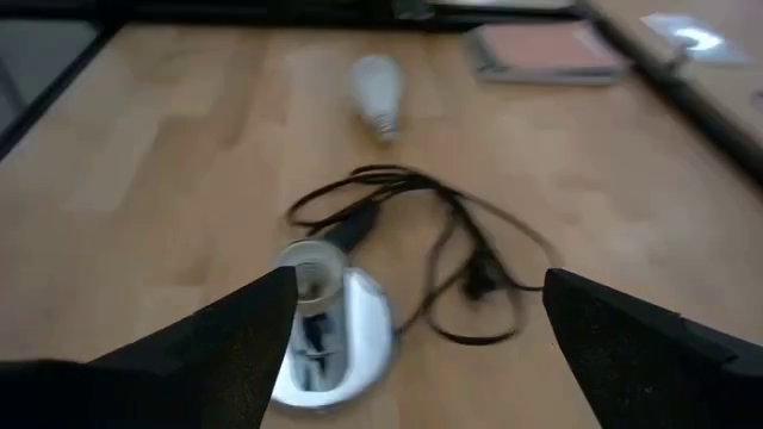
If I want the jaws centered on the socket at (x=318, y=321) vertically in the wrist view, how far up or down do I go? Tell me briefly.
Roughly 64 millimetres down.
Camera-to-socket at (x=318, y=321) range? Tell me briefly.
It's 199 millimetres away.
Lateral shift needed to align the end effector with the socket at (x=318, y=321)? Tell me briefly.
Something like 43 millimetres left.
